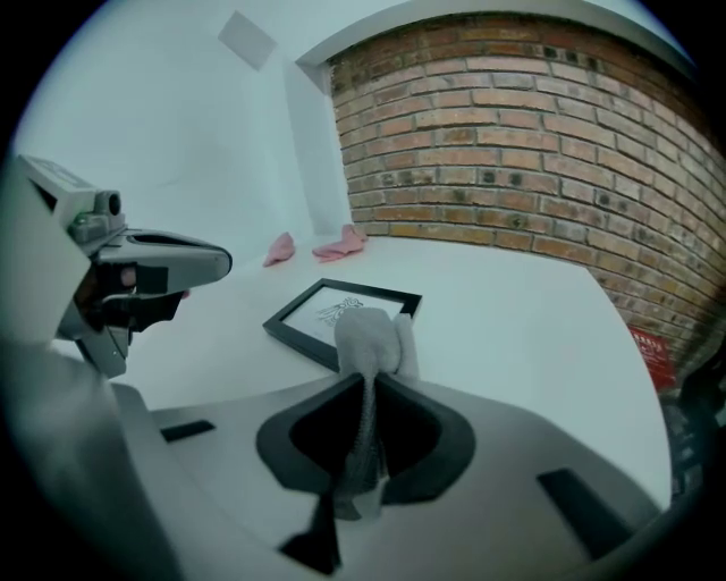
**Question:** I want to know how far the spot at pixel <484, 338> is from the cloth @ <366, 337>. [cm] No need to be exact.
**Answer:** About 11 centimetres.

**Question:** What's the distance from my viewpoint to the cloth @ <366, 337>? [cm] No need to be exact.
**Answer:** About 12 centimetres.

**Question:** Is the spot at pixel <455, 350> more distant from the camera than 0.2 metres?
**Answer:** Nope.

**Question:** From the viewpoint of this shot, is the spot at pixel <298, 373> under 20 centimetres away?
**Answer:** Yep.

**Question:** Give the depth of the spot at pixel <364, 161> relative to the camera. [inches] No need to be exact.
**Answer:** About 21 inches.

